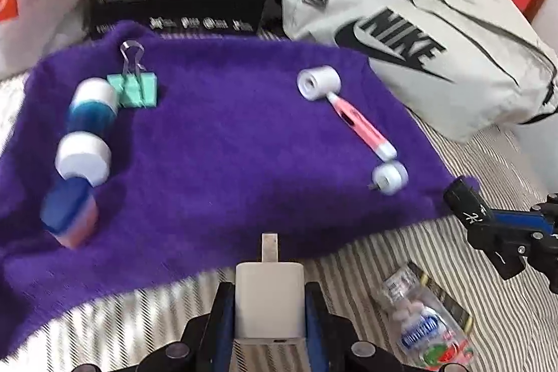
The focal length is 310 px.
If the rule is 'grab the pill bottle seen at (426, 317) unless it is closer to the camera than the white charger', should the pill bottle seen at (426, 317) be grabbed? -> yes
Does `assert z(the white charger) >= z(the pill bottle seen at (426, 317))` pass, with z the distance along the camera's optical axis? -> no
If the pill bottle seen at (426, 317) were in the middle of the frame, which direction, left or right, would the camera turn to put the white charger there instead? -> left
To switch this shot from landscape to portrait, suppose you rotate it a quarter turn to the right, clockwise. Would the pill bottle seen at (426, 317) then sit above or below the white charger? -> below
